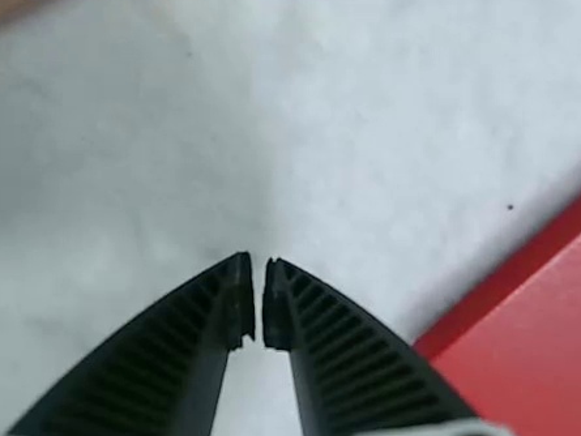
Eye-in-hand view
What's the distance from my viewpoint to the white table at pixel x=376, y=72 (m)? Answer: 0.116m.
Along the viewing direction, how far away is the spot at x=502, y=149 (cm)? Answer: 12.2cm.
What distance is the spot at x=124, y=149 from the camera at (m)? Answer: 0.124m.
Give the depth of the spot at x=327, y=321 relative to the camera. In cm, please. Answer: 10.5cm.
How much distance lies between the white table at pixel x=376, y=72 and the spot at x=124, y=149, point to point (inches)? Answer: 2.2in.
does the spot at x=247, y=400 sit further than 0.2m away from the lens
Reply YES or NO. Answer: NO.
